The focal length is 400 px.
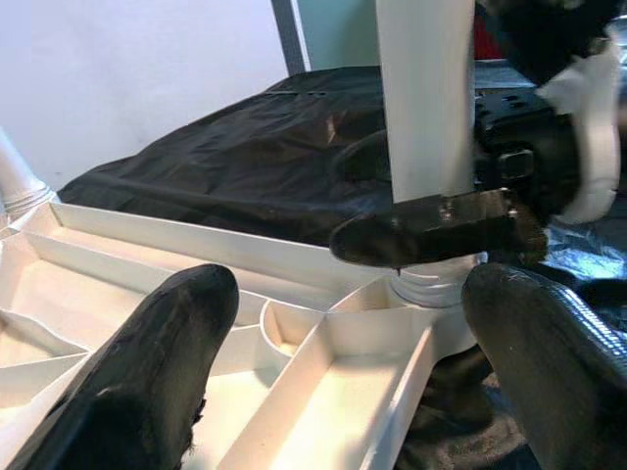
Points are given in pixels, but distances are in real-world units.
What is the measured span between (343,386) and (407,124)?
0.415 ft

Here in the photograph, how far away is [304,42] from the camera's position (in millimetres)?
1013

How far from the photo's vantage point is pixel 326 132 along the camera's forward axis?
48.7 centimetres

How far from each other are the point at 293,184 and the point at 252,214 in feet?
0.190

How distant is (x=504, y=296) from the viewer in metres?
0.084

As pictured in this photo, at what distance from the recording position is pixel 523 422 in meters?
0.081

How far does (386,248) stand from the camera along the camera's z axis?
0.171 metres

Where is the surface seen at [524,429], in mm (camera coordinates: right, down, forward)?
(43, 41, 82)

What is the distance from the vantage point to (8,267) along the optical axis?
36.7 centimetres

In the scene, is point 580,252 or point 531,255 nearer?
point 531,255

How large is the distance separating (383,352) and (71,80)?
2.265ft

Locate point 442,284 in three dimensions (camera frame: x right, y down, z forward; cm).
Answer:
(6.1, 2.5, 19.4)

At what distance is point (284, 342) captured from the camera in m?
0.228

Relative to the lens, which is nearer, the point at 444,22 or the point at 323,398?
the point at 444,22

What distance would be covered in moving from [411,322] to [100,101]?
0.700 m

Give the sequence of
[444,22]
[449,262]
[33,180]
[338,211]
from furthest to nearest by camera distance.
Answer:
[33,180]
[338,211]
[449,262]
[444,22]

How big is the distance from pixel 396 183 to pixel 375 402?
4.04 inches

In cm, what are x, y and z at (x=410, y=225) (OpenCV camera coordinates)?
(3.8, -0.3, 16.4)

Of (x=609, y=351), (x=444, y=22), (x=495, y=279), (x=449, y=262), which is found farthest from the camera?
(x=449, y=262)

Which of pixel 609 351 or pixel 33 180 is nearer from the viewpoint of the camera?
pixel 609 351

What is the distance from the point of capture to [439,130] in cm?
16.3

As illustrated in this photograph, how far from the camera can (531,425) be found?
0.078m

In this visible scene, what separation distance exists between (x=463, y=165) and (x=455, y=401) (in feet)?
0.340
